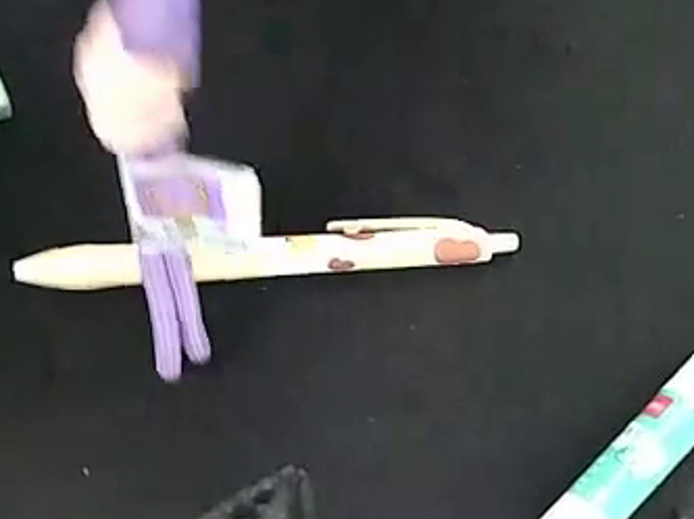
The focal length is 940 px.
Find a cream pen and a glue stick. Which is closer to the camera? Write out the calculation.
Cream pen: at (330, 257), depth ≈ 27.8 cm
Glue stick: at (640, 453), depth ≈ 30.8 cm
Compare the depths: 27.8 < 30.8
Closer: cream pen
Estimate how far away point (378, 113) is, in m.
0.287
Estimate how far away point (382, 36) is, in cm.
28.7
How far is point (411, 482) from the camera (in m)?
0.294
